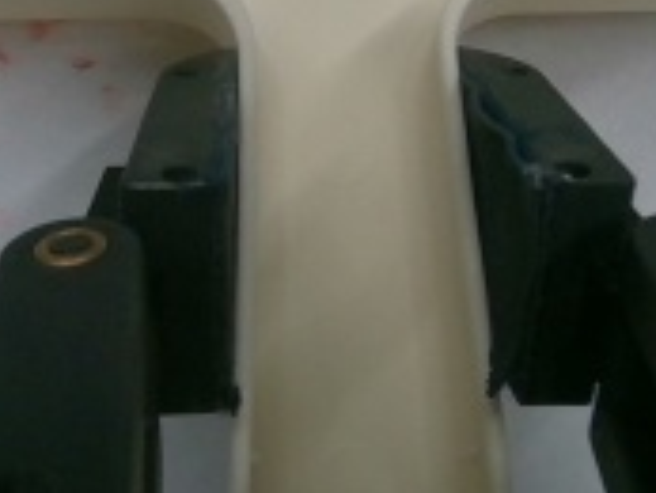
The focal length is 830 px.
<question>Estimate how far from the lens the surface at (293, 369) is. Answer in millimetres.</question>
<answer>100 mm</answer>
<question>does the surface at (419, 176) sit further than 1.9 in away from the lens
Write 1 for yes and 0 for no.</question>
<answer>1</answer>
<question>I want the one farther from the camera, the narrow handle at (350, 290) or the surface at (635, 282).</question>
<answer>The narrow handle at (350, 290)</answer>
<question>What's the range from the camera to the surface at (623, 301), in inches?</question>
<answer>3 in</answer>
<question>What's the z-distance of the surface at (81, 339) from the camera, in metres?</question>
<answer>0.06 m</answer>
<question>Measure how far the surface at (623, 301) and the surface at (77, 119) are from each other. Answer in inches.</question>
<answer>3 in</answer>
